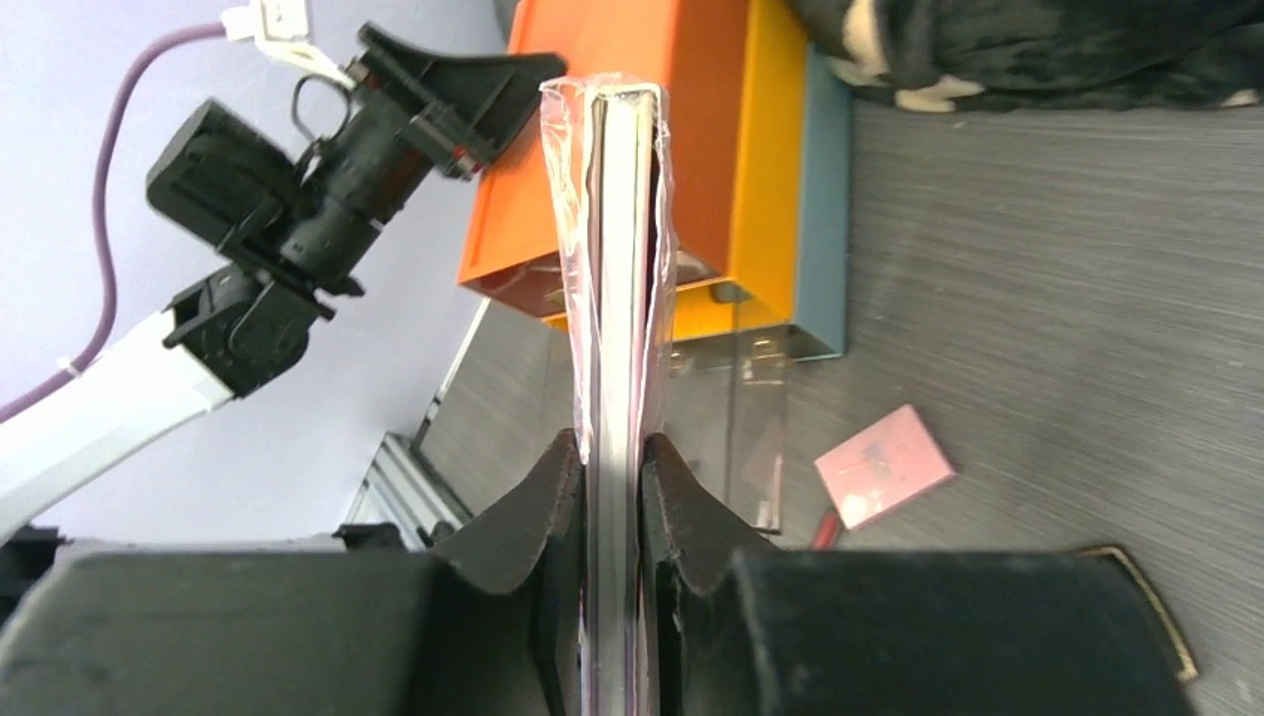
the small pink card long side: 7.3 centimeters.
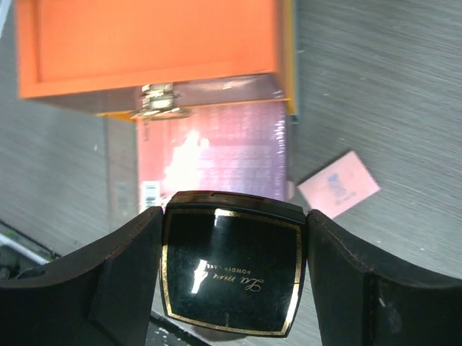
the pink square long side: 7.3 centimeters.
